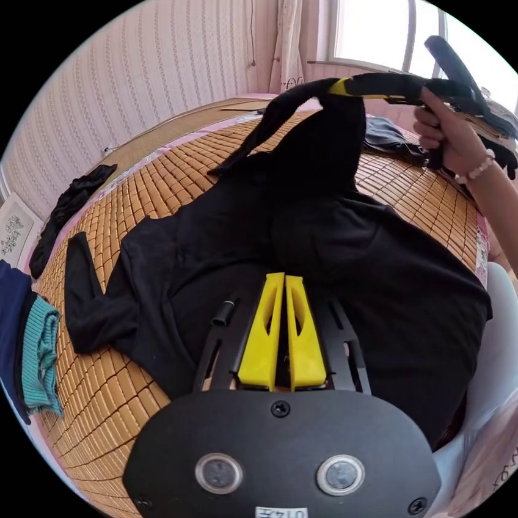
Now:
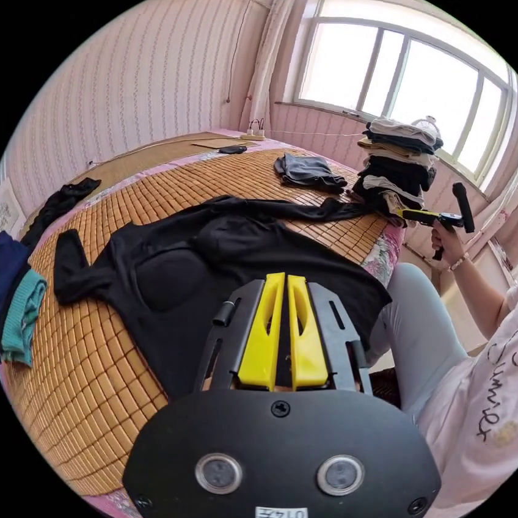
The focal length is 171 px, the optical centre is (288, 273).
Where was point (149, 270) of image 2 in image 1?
[194, 306]
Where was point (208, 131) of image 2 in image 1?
[236, 96]
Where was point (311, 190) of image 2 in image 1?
[394, 160]
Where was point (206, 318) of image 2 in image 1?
hidden
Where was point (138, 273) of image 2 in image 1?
[174, 309]
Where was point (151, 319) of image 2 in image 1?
hidden
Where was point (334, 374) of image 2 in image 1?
on the gripper
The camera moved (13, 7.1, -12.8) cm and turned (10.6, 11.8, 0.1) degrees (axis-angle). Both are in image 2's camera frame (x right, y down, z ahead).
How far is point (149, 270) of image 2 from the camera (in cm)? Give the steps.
Same point in image 1: (194, 306)
Lens distortion: too large to triangulate
Depth by eye ≈ 26.2 cm
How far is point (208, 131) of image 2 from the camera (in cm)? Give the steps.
Same point in image 1: (236, 96)
Lens distortion: too large to triangulate
Depth by eye ≈ 137.8 cm
